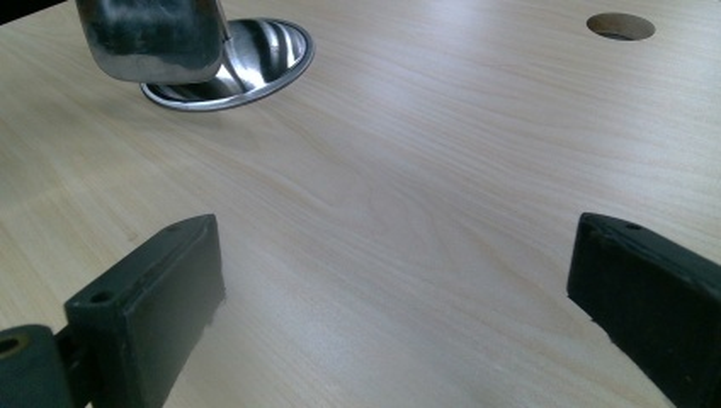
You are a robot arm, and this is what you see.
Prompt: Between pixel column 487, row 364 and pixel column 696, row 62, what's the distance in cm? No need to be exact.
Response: 27

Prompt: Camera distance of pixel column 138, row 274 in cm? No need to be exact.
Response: 7

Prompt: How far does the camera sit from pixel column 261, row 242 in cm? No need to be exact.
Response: 19

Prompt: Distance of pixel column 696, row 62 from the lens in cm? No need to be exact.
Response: 26

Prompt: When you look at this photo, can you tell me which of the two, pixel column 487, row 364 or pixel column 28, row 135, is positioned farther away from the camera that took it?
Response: pixel column 28, row 135

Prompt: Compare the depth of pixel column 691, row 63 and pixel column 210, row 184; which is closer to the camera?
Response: pixel column 210, row 184

